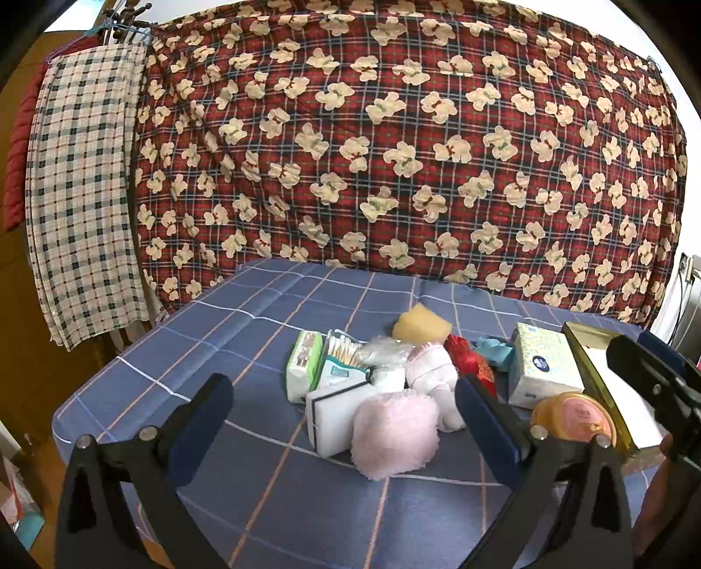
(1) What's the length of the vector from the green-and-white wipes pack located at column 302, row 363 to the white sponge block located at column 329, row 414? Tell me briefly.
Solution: Approximately 6.5 centimeters.
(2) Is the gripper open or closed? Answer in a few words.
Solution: It is wide open
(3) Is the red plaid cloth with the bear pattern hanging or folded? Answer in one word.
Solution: Hanging
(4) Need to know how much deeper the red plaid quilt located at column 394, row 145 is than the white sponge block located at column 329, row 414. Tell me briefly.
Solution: Close to 26.1 centimeters.
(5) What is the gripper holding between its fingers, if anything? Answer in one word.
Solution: Nothing
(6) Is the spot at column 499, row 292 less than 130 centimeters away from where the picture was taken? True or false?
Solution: true
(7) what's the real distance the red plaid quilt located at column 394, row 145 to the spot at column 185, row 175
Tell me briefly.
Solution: 56.3 centimeters
